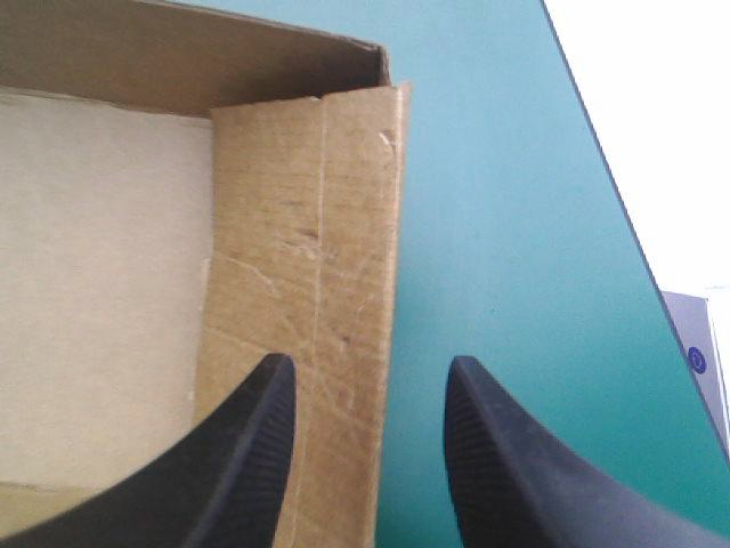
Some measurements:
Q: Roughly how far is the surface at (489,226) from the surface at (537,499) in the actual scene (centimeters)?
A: 19.2 centimeters
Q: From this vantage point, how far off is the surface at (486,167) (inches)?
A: 10.0 inches
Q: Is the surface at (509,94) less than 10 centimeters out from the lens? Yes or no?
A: no
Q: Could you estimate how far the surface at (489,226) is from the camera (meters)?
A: 0.254 meters
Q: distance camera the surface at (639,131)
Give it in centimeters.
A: 30.3 centimeters
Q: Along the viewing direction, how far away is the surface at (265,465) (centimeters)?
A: 9.4 centimeters
